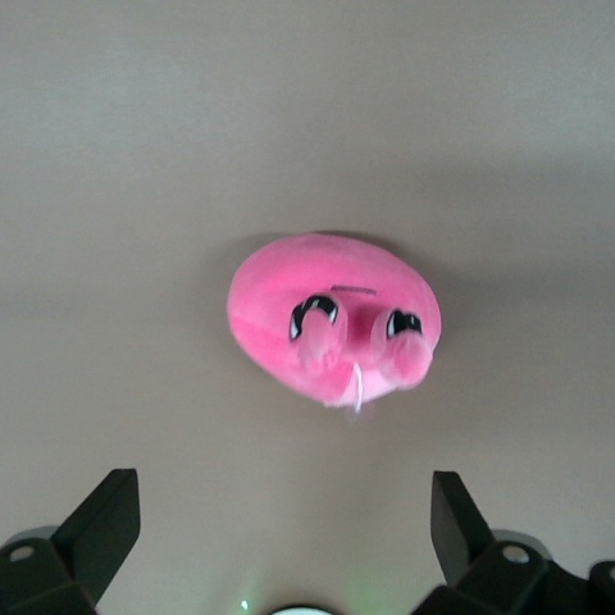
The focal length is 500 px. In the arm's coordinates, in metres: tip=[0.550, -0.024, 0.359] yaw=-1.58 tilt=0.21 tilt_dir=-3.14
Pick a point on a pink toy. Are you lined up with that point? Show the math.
Pink toy: pixel (331, 313)
Going straight down, the gripper lands at: (300, 324)
Error right in the picture ≈ 0.021 m
Error up in the picture ≈ 0.008 m
Picture right, in the arm's axes = (cos(yaw), sin(yaw)) = (cos(-1.58), sin(-1.58)) = (-0.009, -1.000)
Picture up, in the arm's axes = (-sin(yaw), cos(yaw)) = (1.000, -0.009)
Move = error right × picture right + error up × picture up = 0.021 × (-0.009, -1.000) + 0.008 × (1.000, -0.009) = (0.008, -0.021) m
New position = tip + move = (0.550, -0.024) + (0.008, -0.021) = (0.558, -0.045) m
Length of the move = √(0.008² + (-0.021)²) = 0.022 m
Lined up (within 0.02 m)? 0.022 ≥ 0.02, so no
